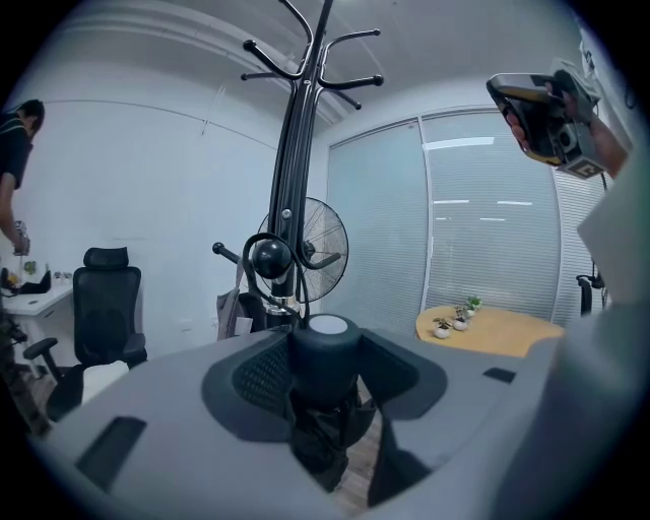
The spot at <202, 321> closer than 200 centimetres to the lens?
yep
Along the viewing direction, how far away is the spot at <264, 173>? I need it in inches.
54.7 inches
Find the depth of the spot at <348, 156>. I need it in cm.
150.5 centimetres
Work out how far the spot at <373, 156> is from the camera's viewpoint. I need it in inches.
52.5 inches
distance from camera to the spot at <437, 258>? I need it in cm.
104.3 centimetres
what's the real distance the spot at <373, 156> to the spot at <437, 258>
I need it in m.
1.135 metres
